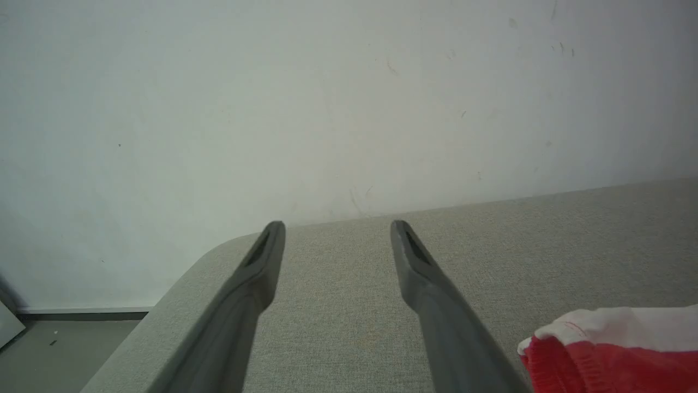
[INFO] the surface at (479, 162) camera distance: 52.8 centimetres
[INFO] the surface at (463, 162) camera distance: 53.2 centimetres
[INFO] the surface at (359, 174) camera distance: 57.2 centimetres
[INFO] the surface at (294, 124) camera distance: 54.2 centimetres
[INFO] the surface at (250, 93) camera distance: 52.6 centimetres
